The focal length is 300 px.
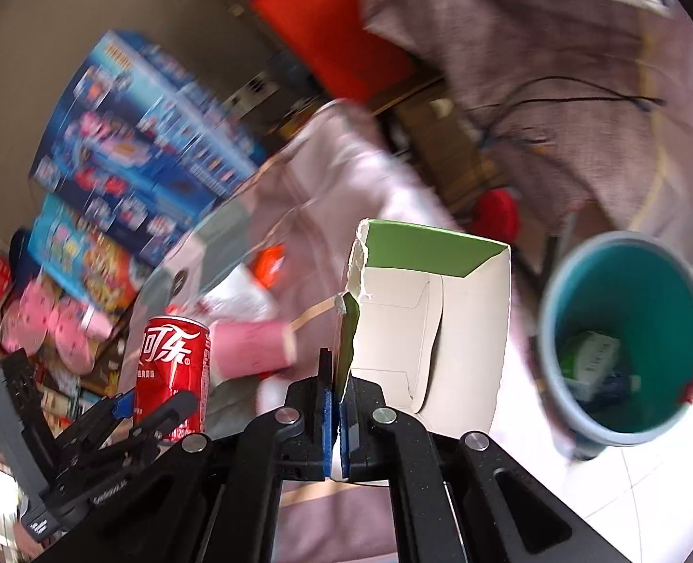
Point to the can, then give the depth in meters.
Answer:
[173, 359], 0.170 meters

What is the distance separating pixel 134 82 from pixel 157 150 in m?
0.16

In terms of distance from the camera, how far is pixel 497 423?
0.18 m

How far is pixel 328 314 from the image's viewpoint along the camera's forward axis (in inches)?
13.32

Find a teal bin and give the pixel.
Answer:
[627, 330]

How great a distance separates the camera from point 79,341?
0.85 meters

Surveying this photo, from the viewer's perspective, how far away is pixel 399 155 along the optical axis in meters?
0.65

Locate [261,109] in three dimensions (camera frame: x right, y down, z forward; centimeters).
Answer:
(-27.2, -56.6, 83.0)

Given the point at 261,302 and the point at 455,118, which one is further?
the point at 455,118

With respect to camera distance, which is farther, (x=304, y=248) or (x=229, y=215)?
(x=229, y=215)

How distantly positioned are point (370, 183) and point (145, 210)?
542 millimetres

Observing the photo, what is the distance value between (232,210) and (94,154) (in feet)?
1.19

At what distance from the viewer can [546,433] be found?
18.3cm

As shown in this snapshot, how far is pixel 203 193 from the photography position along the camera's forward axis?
0.58m

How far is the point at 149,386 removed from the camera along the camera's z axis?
0.16 metres

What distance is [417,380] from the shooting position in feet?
0.53

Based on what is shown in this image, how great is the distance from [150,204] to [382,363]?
2.141ft

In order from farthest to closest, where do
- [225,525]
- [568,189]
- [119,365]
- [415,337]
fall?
[119,365], [568,189], [415,337], [225,525]

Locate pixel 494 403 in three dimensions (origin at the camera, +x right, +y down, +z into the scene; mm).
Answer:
(78, 63, 131)

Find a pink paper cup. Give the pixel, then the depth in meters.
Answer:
[250,349], 0.298 meters
